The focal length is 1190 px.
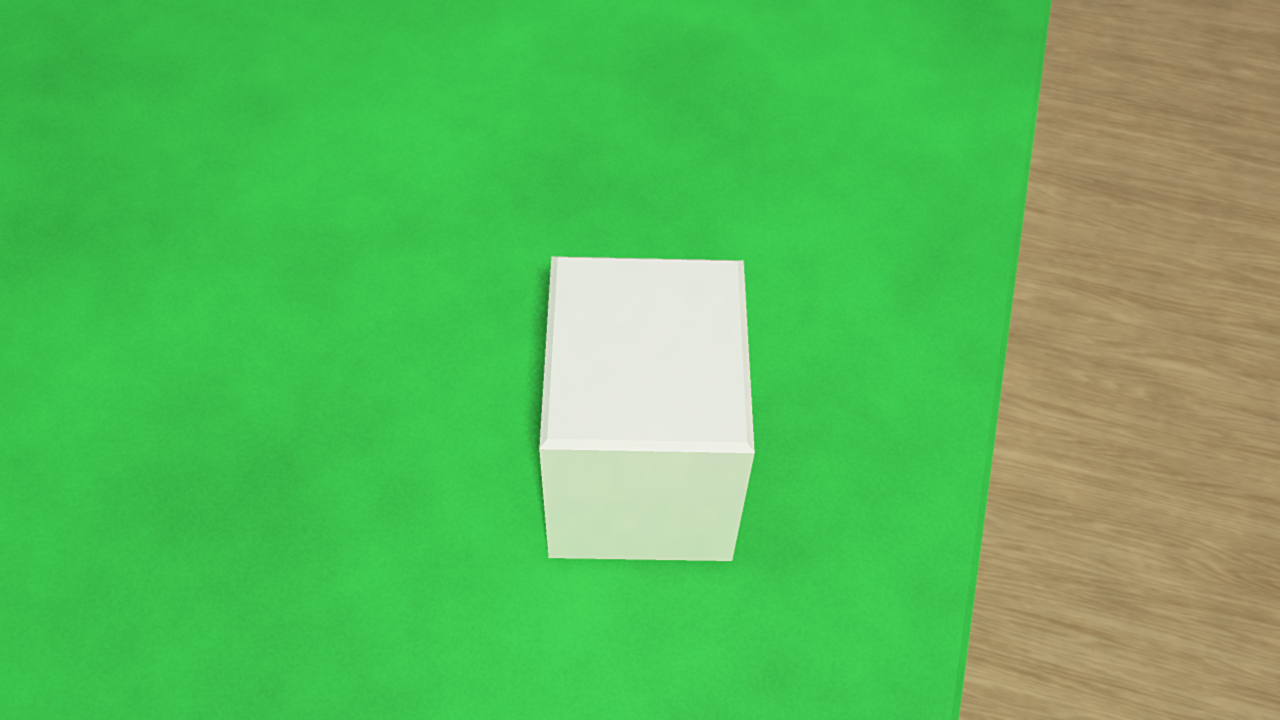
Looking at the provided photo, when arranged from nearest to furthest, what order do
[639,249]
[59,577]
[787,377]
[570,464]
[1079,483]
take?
[570,464] → [59,577] → [787,377] → [639,249] → [1079,483]

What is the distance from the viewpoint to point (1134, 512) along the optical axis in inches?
42.07

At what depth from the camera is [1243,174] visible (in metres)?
1.313

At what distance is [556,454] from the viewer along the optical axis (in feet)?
0.731

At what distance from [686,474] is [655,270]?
0.044m

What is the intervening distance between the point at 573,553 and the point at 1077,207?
1149mm

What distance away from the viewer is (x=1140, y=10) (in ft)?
4.822

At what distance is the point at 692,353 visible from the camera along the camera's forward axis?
233 mm

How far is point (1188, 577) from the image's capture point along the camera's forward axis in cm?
103.3

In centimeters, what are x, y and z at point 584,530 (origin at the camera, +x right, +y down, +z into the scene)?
(-1.2, 3.6, 24.9)

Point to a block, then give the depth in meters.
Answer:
[645,408], 0.225 meters

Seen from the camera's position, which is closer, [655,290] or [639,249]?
[655,290]

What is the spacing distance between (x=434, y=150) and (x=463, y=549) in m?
0.123

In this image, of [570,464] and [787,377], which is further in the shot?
[787,377]

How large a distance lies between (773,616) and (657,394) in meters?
0.061

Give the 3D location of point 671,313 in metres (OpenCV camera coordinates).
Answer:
(0.006, -0.009, 0.238)

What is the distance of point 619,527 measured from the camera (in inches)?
9.74

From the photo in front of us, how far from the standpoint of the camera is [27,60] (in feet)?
1.138
